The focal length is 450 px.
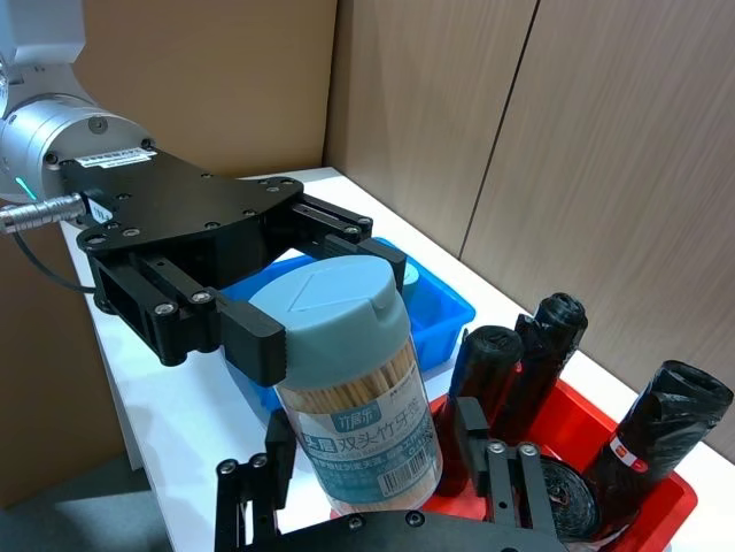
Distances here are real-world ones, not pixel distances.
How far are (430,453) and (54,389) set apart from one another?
35.45 inches

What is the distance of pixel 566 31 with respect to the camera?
49.5 centimetres

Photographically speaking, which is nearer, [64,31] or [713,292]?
[64,31]

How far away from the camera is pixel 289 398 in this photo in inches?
5.75

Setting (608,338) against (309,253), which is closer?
(309,253)

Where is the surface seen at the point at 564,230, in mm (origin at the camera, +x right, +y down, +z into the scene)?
(245, -57, 555)

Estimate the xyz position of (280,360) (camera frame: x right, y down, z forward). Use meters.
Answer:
(-0.022, 0.022, 0.120)

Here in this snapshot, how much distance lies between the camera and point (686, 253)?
45.2 cm

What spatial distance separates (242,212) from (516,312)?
1.734ft

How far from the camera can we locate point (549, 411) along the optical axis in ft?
1.411

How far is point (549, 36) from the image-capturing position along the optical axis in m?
0.511

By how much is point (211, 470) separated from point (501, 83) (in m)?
0.546

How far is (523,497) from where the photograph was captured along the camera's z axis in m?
0.129

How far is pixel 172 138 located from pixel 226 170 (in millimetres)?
113

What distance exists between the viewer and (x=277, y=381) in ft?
0.402

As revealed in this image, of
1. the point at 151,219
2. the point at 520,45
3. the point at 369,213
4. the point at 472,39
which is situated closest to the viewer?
the point at 151,219

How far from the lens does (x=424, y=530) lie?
0.348 feet

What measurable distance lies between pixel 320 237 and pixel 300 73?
72.5 centimetres

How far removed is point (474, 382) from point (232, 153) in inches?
26.06

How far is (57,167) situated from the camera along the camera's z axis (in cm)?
19.7

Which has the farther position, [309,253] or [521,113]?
[521,113]

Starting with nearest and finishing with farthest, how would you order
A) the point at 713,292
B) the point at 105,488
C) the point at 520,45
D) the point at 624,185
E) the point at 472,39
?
the point at 713,292 < the point at 624,185 < the point at 520,45 < the point at 472,39 < the point at 105,488

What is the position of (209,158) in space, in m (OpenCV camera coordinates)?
(-0.274, -0.209, 0.794)
